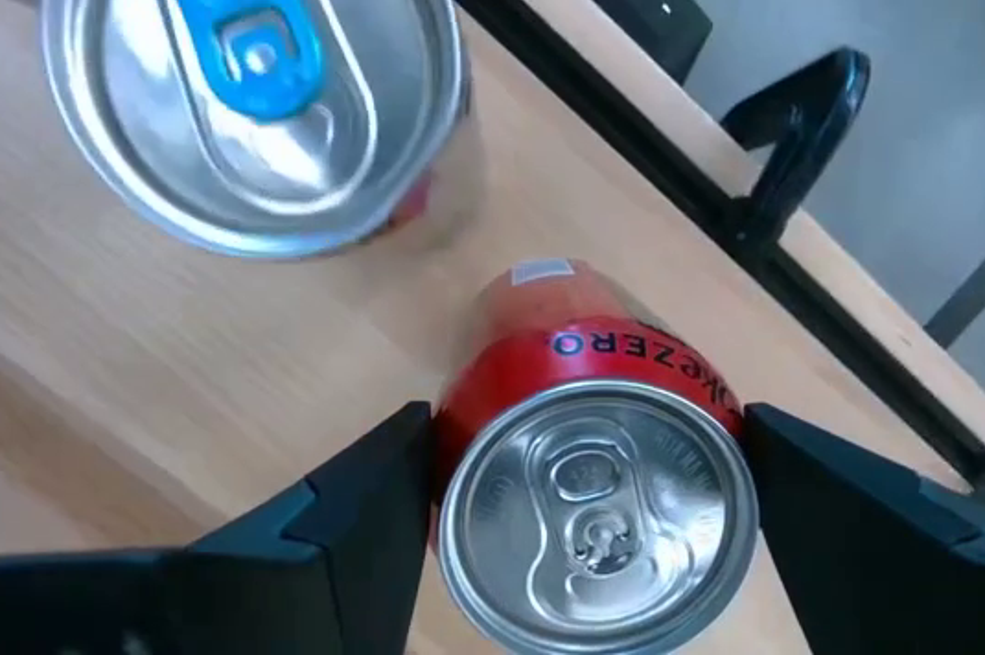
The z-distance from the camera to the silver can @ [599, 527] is 4.1 in.
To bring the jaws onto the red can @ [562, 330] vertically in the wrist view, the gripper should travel 0.7 in up.
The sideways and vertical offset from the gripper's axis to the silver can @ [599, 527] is 0.1 in left and 0.5 in down.
